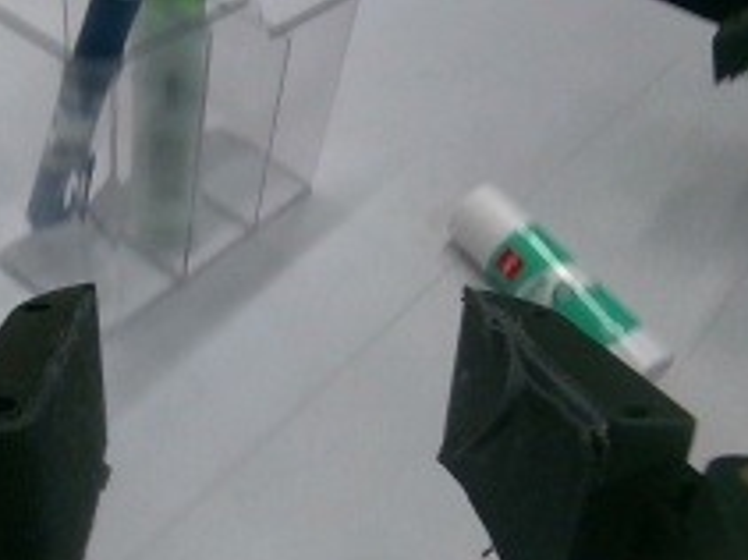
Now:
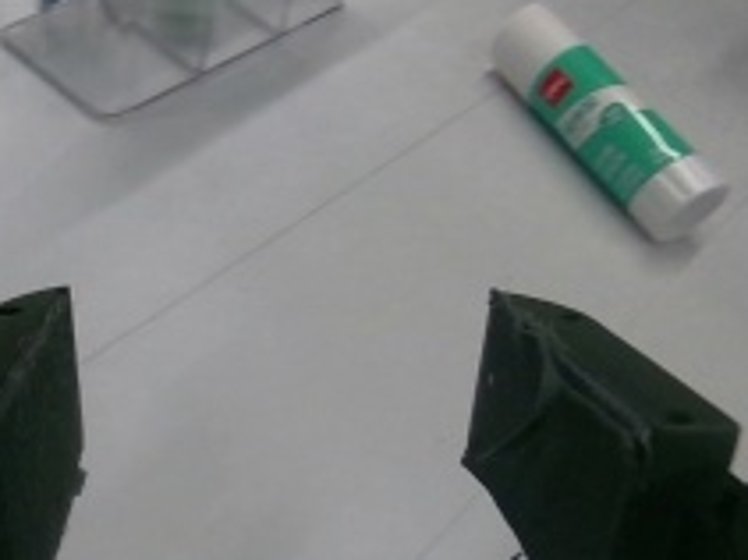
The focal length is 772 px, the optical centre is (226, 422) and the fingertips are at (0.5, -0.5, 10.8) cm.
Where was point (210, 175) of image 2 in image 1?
[200, 381]
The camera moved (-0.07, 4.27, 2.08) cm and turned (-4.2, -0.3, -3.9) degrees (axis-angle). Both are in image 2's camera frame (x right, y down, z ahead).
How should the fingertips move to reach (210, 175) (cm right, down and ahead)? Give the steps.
Match in image 1: (200, 381)
Lens distortion: small
Corrected for the turn = (200, 381) rotated by (4.2, 0.3, 3.9) degrees = (209, 322)
Shift in y = 322 − 175 = 147 px
Pixels from centre = 322 − 422 = -100 px
Depth = (focal length × move down − pixels from centre × move ahead) / shift = (772 × 4.27 − (-100) × 2.08) / 147 = (3296.44 − (-208)) / 147 = 3504.44 / 147 = 23.8 cm
Right of the camera = (x − centre x) × depth / focal length = (210 − 226) × 23.8 / 772 = -0.5 cm
Down from the camera = (y − centre y) × depth / focal length = (175 − 422) × 23.8 / 772 = -7.6 cm
From the fingertips = (right, down, depth) − fingertips = (-0.5, -7.6, 23.8) − (0.5, -0.5, 10.8) = (-1.0, -7.1, 13.0) cm
Between the fingers? no
